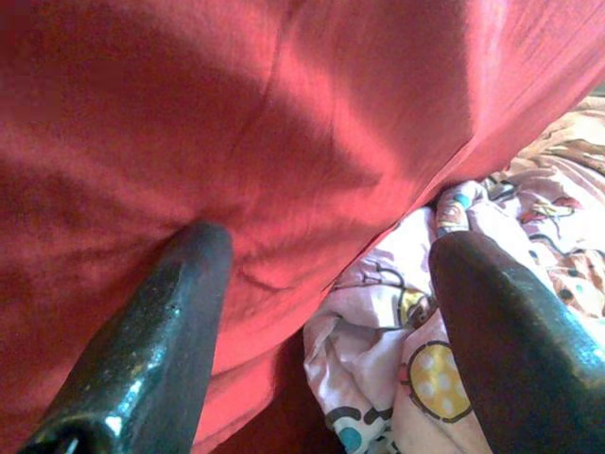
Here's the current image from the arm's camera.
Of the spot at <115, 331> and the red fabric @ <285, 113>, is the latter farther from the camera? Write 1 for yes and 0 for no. 1
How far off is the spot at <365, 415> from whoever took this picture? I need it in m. roughly 0.382 meters
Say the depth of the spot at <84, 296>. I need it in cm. roughly 9.3 centimeters
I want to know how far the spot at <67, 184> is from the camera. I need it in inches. roughly 2.8 inches
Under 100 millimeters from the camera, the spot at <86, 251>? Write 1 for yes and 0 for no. 1
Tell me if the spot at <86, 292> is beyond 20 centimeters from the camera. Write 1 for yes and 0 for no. 0
